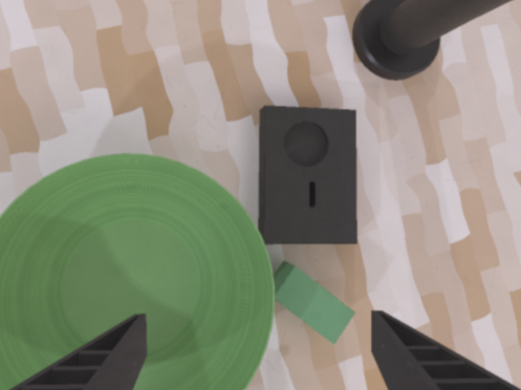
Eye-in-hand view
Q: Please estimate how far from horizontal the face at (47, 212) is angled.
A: approx. 57°
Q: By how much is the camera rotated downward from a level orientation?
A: approx. 78°
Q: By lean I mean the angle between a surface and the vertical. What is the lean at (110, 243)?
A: approx. 90°
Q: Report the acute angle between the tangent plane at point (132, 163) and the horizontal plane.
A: approx. 73°
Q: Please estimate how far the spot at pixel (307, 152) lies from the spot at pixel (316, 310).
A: approx. 5.6 inches
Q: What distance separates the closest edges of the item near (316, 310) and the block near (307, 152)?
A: approx. 0.7 inches
